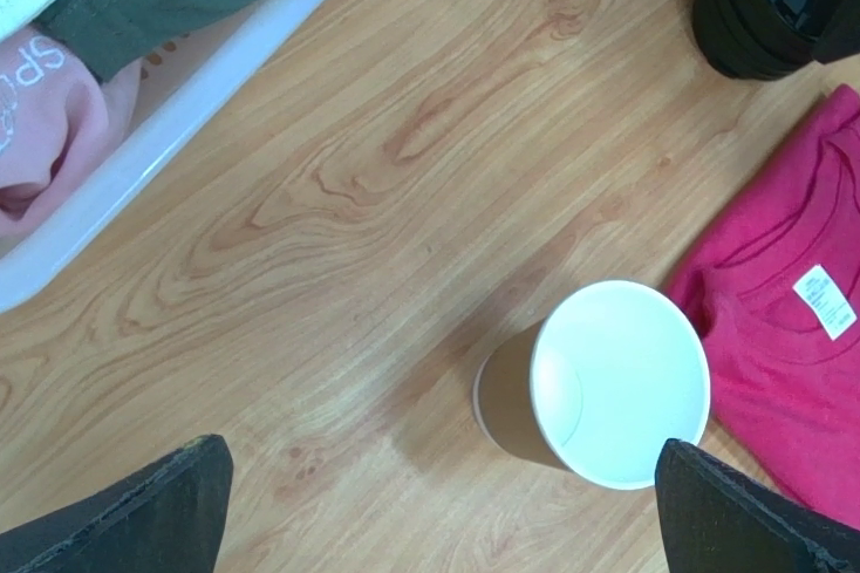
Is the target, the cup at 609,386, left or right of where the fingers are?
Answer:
right
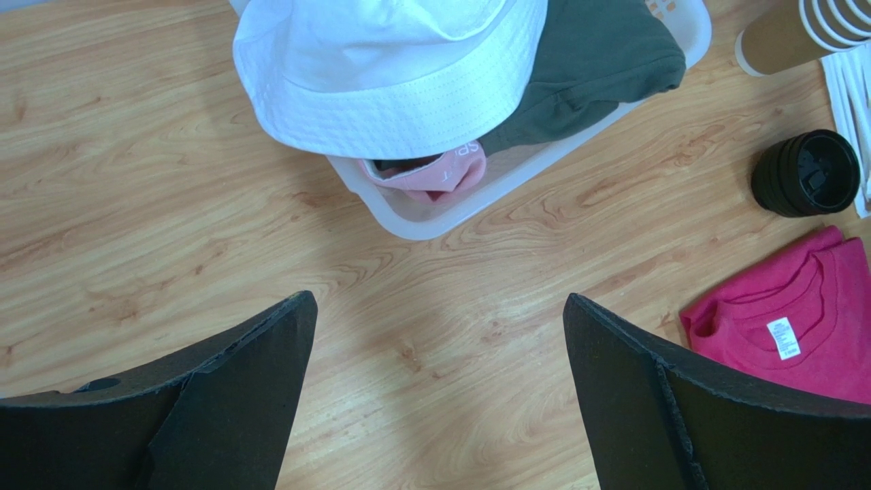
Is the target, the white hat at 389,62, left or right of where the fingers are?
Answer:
left
